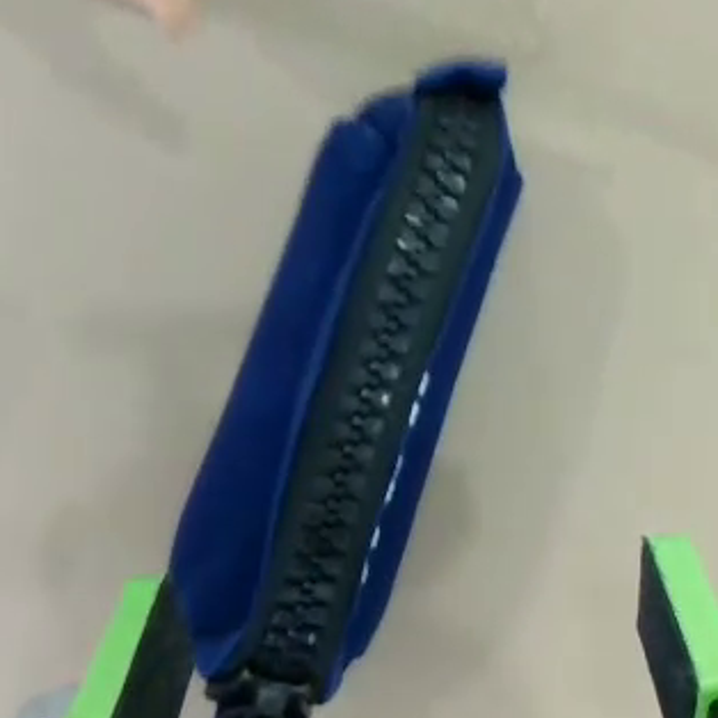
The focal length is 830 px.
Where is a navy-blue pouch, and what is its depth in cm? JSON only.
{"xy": [309, 481], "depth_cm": 22.3}
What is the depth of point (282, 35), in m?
0.31
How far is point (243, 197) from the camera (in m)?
0.31
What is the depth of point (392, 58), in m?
0.32
